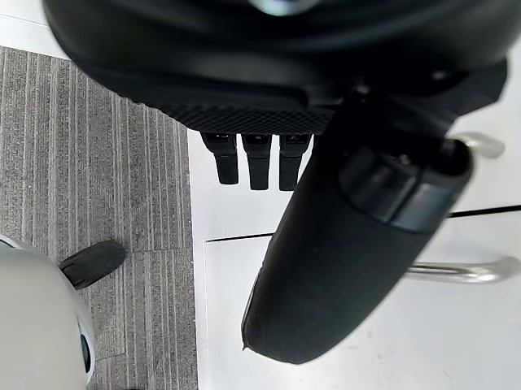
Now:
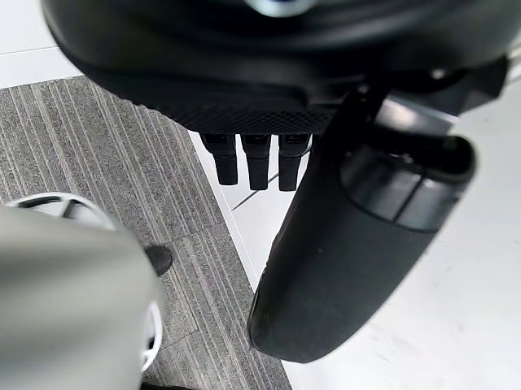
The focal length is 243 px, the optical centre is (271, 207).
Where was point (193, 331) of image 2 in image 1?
[118, 354]
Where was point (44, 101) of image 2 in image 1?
[58, 77]
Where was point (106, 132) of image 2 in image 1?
[109, 127]
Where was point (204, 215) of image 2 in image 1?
[175, 236]
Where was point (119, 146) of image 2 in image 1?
[116, 144]
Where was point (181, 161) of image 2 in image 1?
[172, 178]
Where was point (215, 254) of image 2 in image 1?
[171, 278]
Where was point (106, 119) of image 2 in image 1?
[113, 116]
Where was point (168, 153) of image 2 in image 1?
[161, 167]
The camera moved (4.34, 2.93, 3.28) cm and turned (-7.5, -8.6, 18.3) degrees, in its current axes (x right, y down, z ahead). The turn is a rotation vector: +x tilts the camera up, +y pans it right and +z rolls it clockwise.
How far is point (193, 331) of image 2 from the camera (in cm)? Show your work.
Same point in image 1: (118, 354)
Lens distortion: small
With the camera's turn undone = (118, 354) rotated by (7.5, 8.6, -18.3) degrees = (214, 336)
Disparity in x = 214 - 193 = 21 px
Pixels from centre = 214 - 271 = -57 px
Depth = (focal length * move right - pixels from centre * move ahead) / disparity = (243 * 4.34 - (-57) * 3.28) / 21 = (1054.62 - (-186.96)) / 21 = 1241.58 / 21 = 59.1 cm
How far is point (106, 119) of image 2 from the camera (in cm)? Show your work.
Same point in image 1: (113, 116)
Lens distortion: small
With the camera's turn undone = (113, 116) rotated by (7.5, 8.6, -18.3) degrees = (131, 136)
Disparity in x = 131 - 106 = 25 px
Pixels from centre = 131 - 271 = -140 px
Depth = (focal length * move right - pixels from centre * move ahead) / disparity = (243 * 4.34 - (-140) * 3.28) / 25 = (1054.62 - (-459.2)) / 25 = 1513.82 / 25 = 60.6 cm
